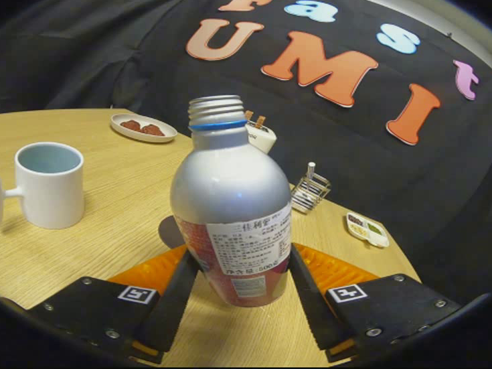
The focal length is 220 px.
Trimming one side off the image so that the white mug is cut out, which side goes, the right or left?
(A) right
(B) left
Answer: (B)
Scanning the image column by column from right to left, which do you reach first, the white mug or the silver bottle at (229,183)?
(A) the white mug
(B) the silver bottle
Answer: (B)
